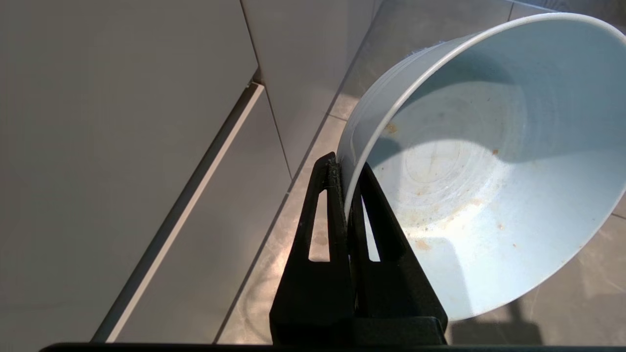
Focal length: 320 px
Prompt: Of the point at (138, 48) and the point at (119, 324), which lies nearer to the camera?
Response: the point at (138, 48)

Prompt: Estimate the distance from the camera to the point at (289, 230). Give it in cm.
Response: 73.7 centimeters

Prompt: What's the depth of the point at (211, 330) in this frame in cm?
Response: 50.7 centimeters

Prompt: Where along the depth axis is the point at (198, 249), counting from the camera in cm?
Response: 36.9 centimeters

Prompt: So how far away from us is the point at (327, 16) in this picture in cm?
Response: 50.1 centimeters

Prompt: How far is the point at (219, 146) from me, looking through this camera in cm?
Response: 34.2 centimeters

